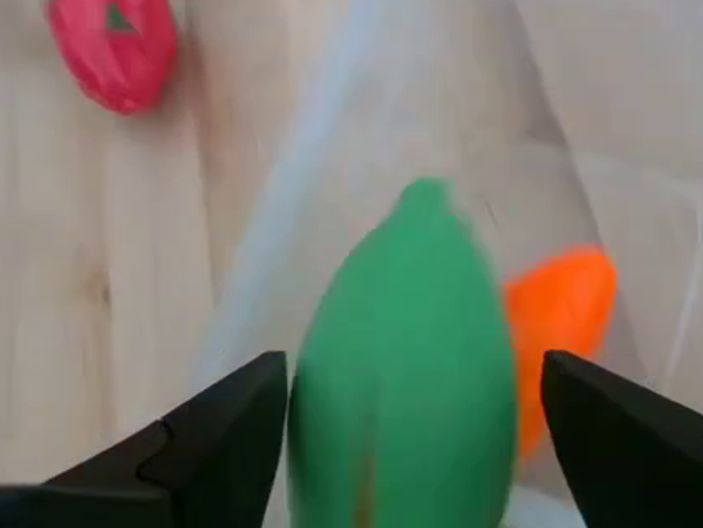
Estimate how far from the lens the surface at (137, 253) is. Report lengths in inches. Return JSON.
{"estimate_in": 8.8}
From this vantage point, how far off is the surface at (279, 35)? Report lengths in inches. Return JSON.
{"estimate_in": 9.2}
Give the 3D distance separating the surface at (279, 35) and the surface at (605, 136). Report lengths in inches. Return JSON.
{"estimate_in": 5.4}
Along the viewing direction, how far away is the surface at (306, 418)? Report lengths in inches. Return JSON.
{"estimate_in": 3.8}
